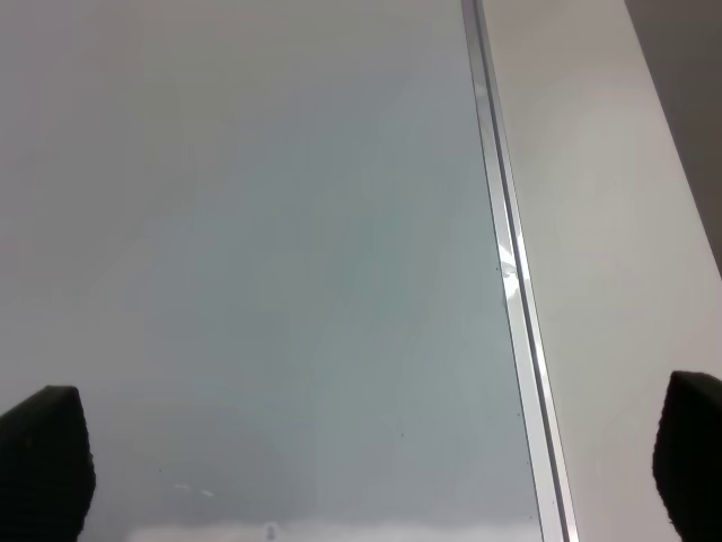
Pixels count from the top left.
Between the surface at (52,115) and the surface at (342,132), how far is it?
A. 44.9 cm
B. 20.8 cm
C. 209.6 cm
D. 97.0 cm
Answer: B
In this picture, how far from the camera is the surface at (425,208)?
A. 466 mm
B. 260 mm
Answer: A
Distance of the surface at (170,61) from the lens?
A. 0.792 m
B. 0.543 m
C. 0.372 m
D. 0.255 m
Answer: B
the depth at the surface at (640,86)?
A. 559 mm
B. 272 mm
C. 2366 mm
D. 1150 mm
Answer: A
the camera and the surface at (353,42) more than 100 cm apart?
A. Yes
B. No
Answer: B
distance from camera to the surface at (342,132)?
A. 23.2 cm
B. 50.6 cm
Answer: B
